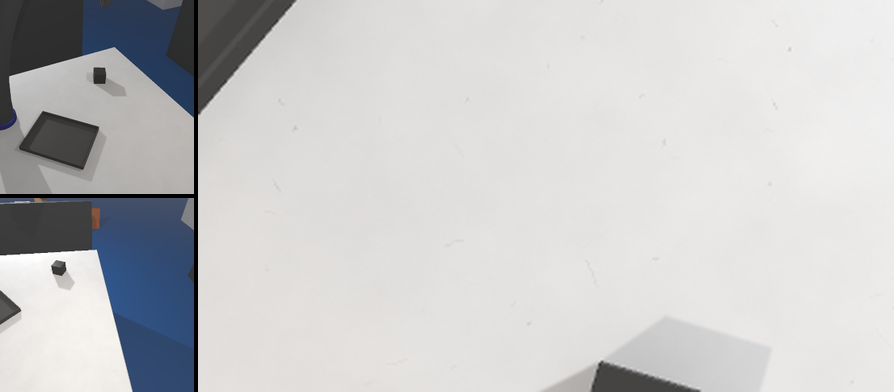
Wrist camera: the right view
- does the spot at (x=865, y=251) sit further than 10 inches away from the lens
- yep
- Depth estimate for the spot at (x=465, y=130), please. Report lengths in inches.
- 17.6 inches
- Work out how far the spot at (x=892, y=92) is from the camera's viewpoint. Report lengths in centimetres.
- 43.4 centimetres
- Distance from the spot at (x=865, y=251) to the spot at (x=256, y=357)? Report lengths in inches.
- 10.6 inches
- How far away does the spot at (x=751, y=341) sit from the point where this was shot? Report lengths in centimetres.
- 42.3 centimetres
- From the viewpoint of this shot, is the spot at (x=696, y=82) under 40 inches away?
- yep
